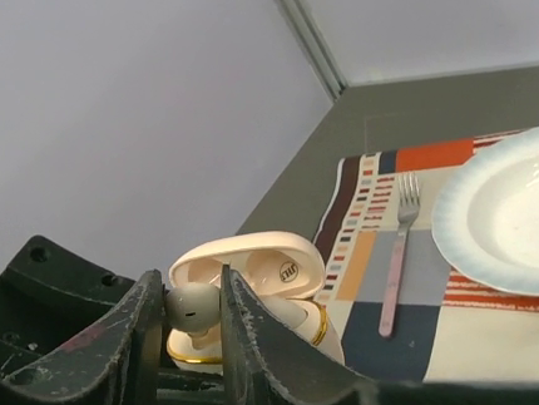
(1) how far r the fingers from the white earbud
A: 4.1 centimetres B: 1.9 centimetres C: 0.9 centimetres
Solution: C
